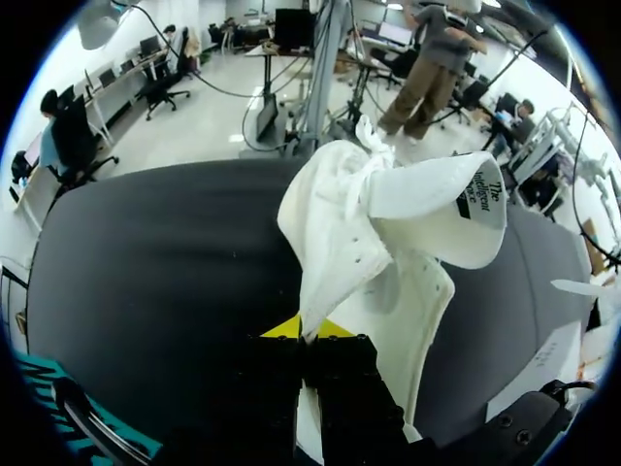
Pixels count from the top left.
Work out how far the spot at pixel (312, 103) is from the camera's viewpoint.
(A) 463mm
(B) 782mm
B
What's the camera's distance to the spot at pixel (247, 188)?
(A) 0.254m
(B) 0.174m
A
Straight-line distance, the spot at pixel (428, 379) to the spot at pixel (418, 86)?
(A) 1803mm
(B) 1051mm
A
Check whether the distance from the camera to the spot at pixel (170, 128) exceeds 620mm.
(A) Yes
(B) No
A
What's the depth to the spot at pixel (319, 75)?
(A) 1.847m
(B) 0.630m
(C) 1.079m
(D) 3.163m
B
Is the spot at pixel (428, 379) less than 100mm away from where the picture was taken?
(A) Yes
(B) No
B
